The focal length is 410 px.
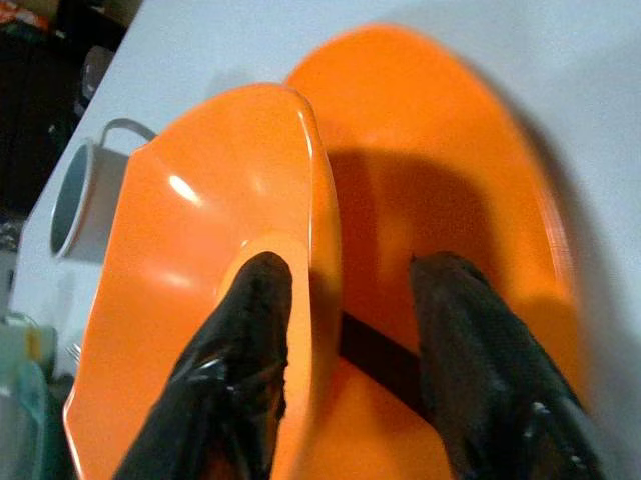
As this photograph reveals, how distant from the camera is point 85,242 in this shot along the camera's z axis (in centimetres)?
27.9

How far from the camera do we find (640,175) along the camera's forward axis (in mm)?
107

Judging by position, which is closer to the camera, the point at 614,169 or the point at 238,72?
the point at 614,169

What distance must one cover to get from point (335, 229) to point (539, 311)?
0.061 meters

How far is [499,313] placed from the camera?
0.070 m

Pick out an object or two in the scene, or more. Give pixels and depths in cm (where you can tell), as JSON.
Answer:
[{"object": "plate", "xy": [536, 275], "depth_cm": 11.3}, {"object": "bowl", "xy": [200, 240], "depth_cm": 20.8}, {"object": "dark strip", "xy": [380, 352]}]

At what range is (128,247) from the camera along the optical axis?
0.210 metres

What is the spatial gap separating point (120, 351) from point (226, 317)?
0.163 m

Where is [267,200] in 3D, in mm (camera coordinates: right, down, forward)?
(-23, -16, 181)

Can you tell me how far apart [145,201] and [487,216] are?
6.43 inches

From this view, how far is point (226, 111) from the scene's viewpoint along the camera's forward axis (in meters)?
0.160

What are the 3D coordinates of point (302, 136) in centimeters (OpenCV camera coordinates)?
(-0.6, -3.1, 12.8)

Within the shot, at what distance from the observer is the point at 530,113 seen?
131mm

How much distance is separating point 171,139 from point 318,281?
0.412 feet

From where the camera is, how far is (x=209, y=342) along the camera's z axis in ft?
0.218

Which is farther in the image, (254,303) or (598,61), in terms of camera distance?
(598,61)

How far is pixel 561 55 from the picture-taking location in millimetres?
130

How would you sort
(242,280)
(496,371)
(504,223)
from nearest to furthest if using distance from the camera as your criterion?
(496,371), (242,280), (504,223)
